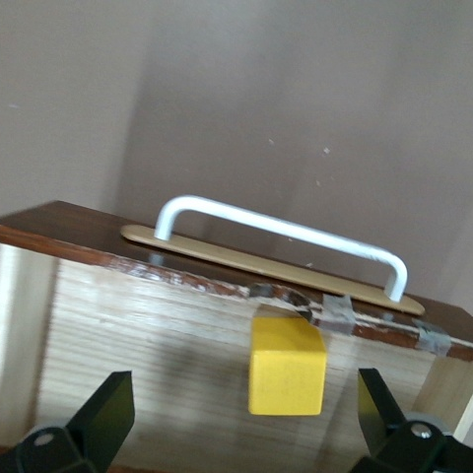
### Does the yellow block near (287,365) measure wider than 3 inches? Yes or no?
No.

### How far should the handle near (184,202) move left/right, up/down and forward/back, in the camera's frame, to reach where the yellow block near (287,365) is?
2.4 inches right, 4.0 inches down, 0.5 inches forward.

